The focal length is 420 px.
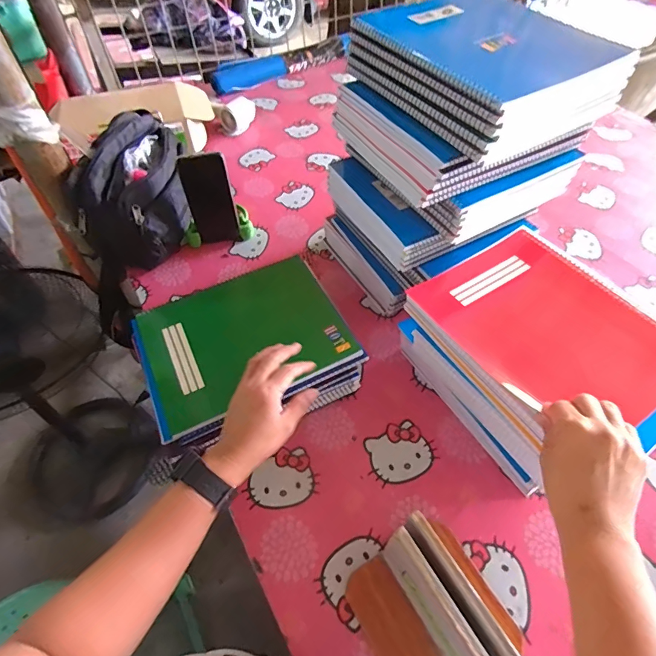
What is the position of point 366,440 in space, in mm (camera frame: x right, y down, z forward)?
(50, 147, 556)

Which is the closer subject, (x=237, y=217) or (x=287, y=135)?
(x=237, y=217)

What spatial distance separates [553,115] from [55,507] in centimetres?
162.5

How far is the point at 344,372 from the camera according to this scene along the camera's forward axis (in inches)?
21.57

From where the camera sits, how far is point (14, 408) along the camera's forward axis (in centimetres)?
100.2

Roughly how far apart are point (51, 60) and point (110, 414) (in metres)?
1.025

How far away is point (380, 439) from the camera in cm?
55.6

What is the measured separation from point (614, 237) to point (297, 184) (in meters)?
0.615

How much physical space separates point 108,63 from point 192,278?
2.623ft

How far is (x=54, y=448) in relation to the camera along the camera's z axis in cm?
136.1

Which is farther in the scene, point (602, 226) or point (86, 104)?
point (86, 104)

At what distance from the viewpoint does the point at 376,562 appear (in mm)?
470

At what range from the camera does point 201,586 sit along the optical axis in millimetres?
1190

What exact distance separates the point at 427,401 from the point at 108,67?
1191 millimetres

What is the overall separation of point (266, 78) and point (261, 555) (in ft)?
3.875

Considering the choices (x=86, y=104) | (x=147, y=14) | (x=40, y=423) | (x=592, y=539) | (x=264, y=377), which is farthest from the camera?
(x=40, y=423)

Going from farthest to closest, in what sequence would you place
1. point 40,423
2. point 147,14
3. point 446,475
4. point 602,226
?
point 40,423 > point 147,14 > point 602,226 > point 446,475

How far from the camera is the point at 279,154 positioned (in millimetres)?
968

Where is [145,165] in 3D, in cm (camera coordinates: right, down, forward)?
(-29.8, -26.4, 69.1)

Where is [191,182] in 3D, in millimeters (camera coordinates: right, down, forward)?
(-224, -239, 694)

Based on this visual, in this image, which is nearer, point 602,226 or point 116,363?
point 602,226

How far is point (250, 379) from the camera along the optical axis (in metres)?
0.449

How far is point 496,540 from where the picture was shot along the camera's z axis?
48.2 centimetres
